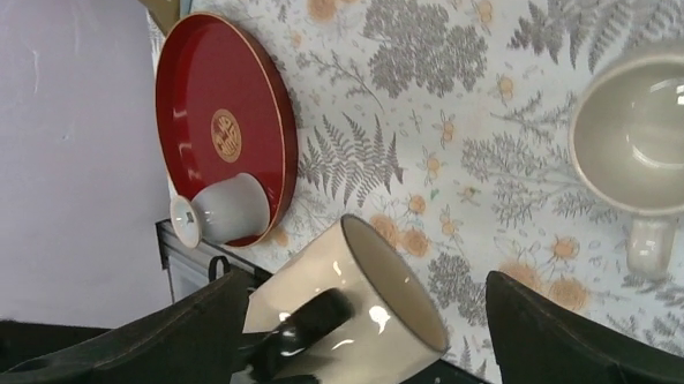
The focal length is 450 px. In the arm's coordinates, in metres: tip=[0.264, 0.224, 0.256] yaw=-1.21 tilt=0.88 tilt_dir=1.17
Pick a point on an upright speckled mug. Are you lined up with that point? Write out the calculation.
Upright speckled mug: pixel (655, 132)
Going straight down, the gripper lands at: (593, 172)
Gap right in the picture ≈ 0.034 m
Gap up in the picture ≈ 0.031 m
Picture right, in the arm's axes = (cos(yaw), sin(yaw)) = (cos(-1.21), sin(-1.21)) = (0.353, -0.936)
Picture up, in the arm's axes = (-sin(yaw), cos(yaw)) = (0.936, 0.353)
Move = gap right × picture right + gap up × picture up = 0.034 × (0.353, -0.936) + 0.031 × (0.936, 0.353) = (0.041, -0.021) m
Target = tip + move = (0.264, 0.224) + (0.041, -0.021) = (0.305, 0.203) m
Distance to move = √(0.041² + (-0.021)²) = 0.046 m
Lined up (within 0.02 m)? 0.046 ≥ 0.02, so no
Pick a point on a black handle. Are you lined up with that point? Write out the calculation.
Black handle: pixel (316, 320)
Going straight down, the gripper lands at: (593, 172)
Gap right in the picture ≈ -0.026 m
Gap up in the picture ≈ -0.024 m
Picture right, in the arm's axes = (cos(yaw), sin(yaw)) = (cos(-1.21), sin(-1.21)) = (0.353, -0.936)
Picture up, in the arm's axes = (-sin(yaw), cos(yaw)) = (0.936, 0.353)
Move = gap right × picture right + gap up × picture up = -0.026 × (0.353, -0.936) + (-0.024) × (0.936, 0.353) = (-0.032, 0.016) m
Target = tip + move = (0.264, 0.224) + (-0.032, 0.016) = (0.232, 0.240) m
Distance to move = √((-0.032)² + 0.016²) = 0.036 m
Lined up (within 0.02 m)? 0.036 ≥ 0.02, so no
